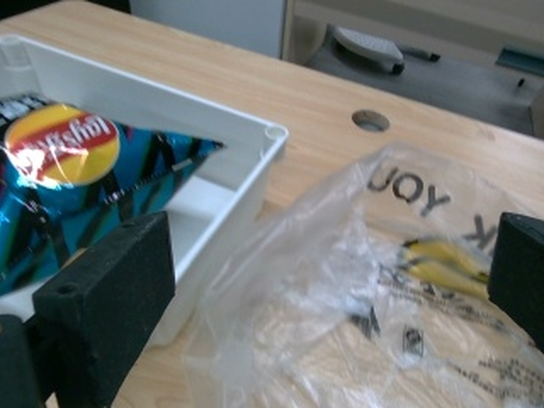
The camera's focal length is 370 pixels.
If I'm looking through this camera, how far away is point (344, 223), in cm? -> 29.8
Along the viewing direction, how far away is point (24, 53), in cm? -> 36.7
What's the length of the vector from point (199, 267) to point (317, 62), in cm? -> 179.3
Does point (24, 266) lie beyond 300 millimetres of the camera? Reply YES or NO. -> NO.
